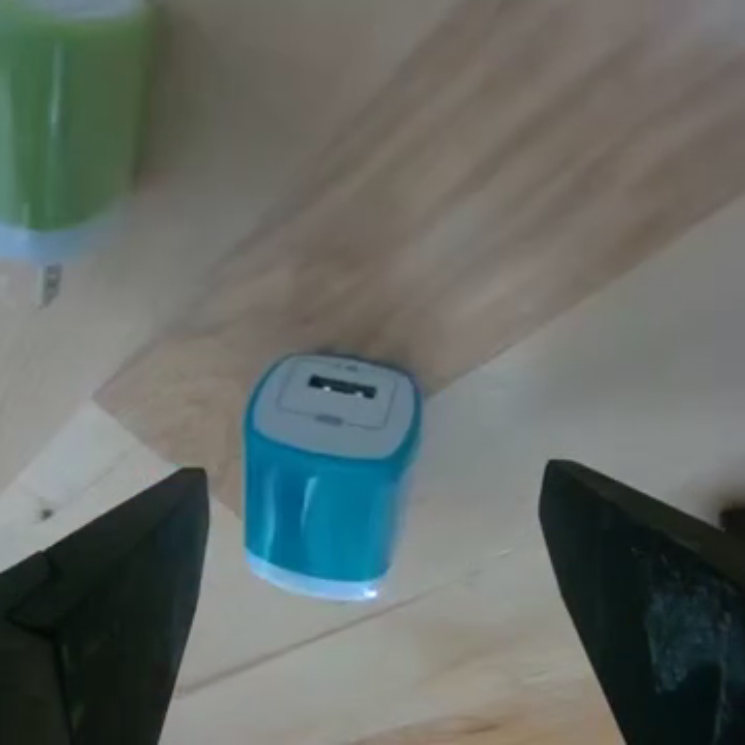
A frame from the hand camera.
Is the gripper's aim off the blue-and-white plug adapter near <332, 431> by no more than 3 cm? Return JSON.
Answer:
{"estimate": true}
